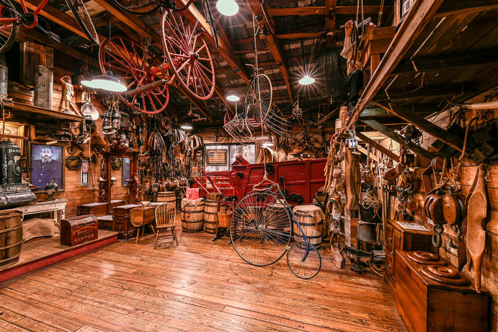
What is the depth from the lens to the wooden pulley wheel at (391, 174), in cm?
314.3
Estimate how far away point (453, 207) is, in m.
1.785
